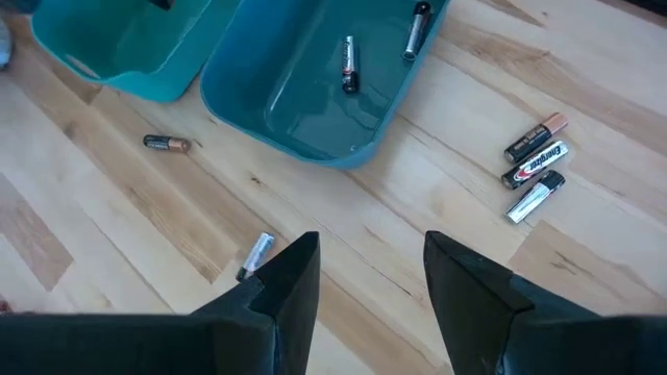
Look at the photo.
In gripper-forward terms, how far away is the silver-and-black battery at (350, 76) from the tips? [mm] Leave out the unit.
222

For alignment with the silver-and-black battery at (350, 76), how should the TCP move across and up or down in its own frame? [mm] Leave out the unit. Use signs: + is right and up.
(1, 46)

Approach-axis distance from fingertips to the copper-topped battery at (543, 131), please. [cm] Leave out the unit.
16.2

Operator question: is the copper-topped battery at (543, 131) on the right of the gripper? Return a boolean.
True

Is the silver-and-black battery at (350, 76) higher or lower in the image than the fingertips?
Higher

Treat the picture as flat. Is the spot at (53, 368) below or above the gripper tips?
Below

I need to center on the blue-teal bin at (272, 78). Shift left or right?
left

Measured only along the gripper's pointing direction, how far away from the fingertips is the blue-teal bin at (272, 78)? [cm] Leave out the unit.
24.7

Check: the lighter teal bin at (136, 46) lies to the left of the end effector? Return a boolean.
True

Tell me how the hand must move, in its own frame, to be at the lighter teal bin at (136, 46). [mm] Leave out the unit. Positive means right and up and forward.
(-245, 77, 328)

